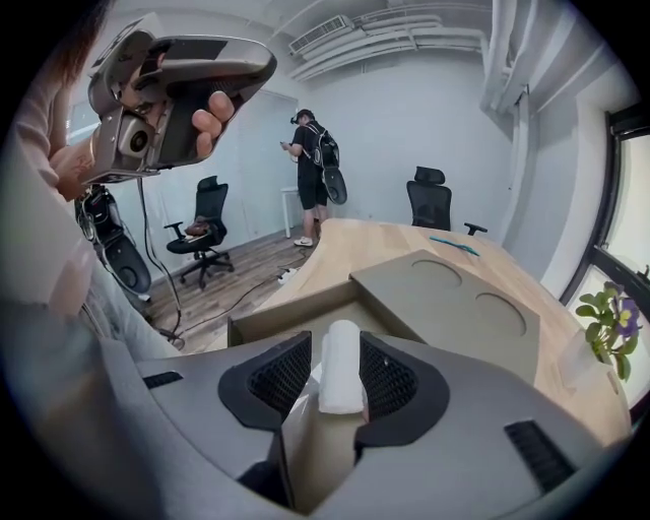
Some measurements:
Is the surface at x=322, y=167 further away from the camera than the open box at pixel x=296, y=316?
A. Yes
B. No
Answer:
A. Yes
